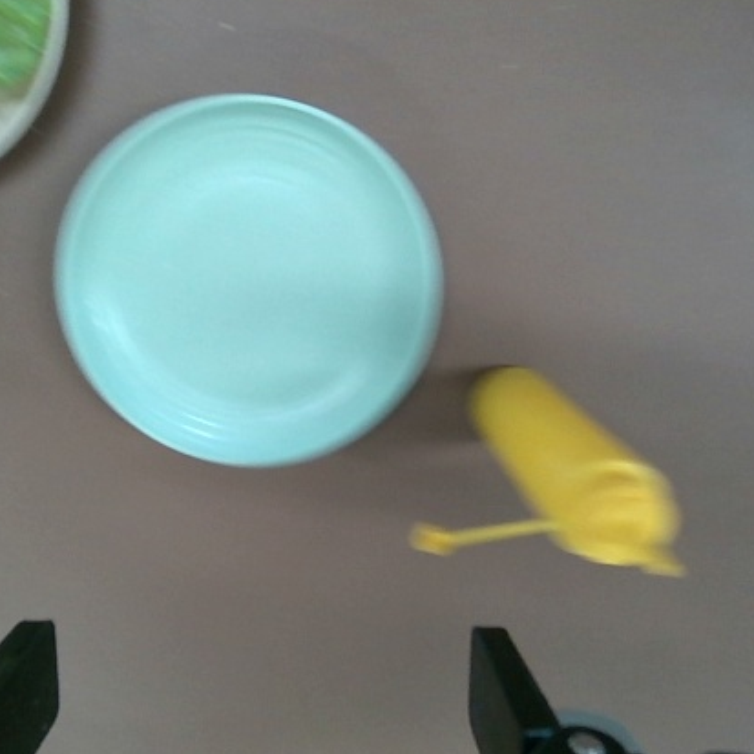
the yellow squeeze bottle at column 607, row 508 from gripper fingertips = 178 mm
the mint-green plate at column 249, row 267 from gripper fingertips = 262 mm
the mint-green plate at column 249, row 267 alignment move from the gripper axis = left 24 mm and up 98 mm
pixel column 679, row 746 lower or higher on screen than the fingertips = lower
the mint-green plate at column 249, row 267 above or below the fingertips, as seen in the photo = above
